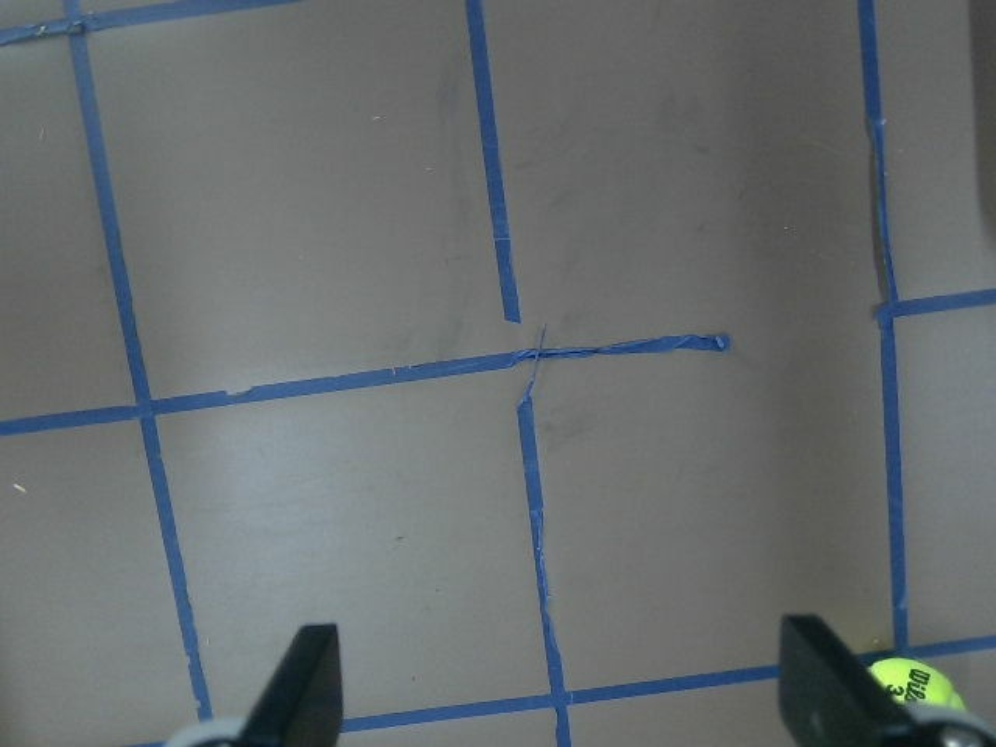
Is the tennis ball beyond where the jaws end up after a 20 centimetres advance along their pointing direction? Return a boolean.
True

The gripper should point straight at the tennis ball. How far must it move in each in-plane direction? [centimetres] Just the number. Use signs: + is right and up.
24.2, -16.2

